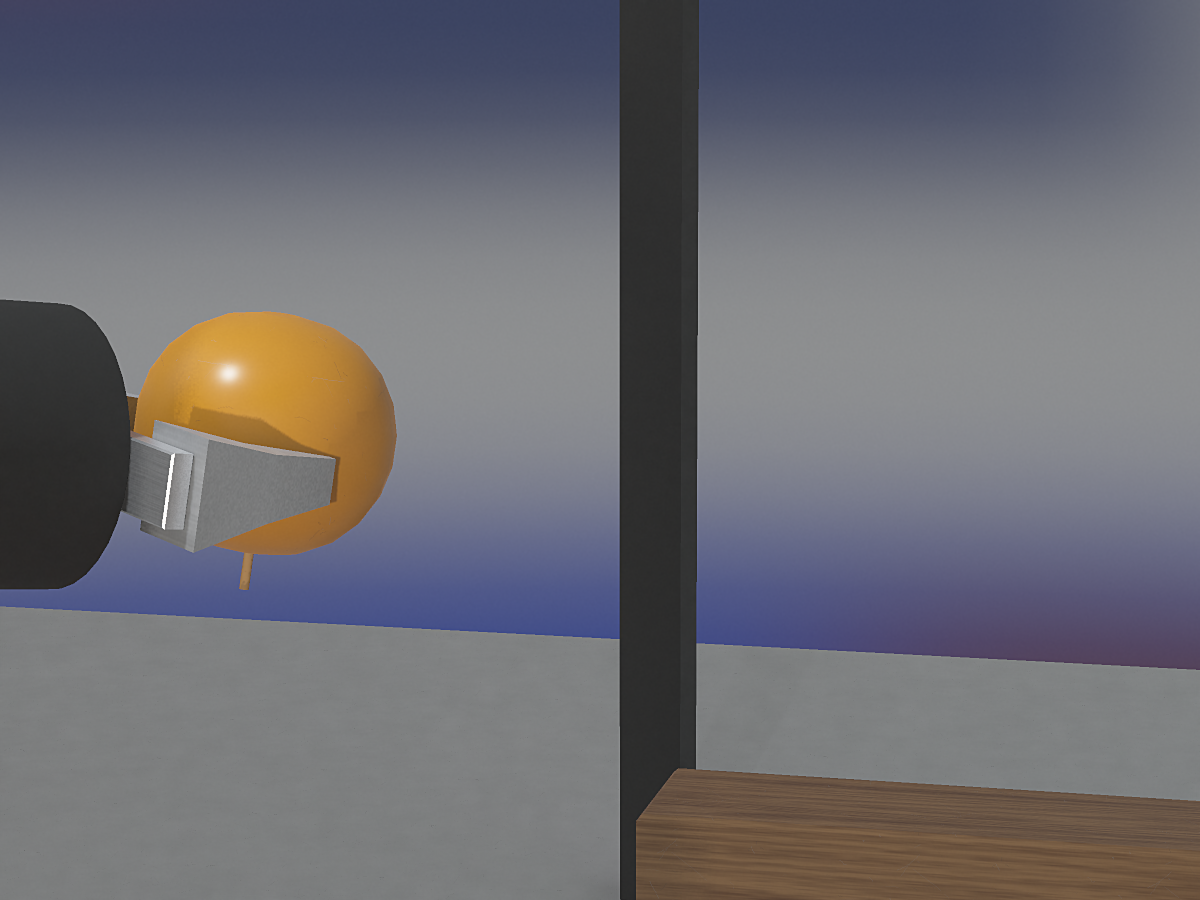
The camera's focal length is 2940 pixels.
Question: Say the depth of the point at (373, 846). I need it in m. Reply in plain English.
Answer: The camera sees the point at (373, 846) at a depth of 3.82 m.

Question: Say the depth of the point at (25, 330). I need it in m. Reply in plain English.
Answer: The camera sees the point at (25, 330) at a depth of 0.67 m.

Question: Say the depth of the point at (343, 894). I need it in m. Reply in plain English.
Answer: The camera sees the point at (343, 894) at a depth of 3.63 m.

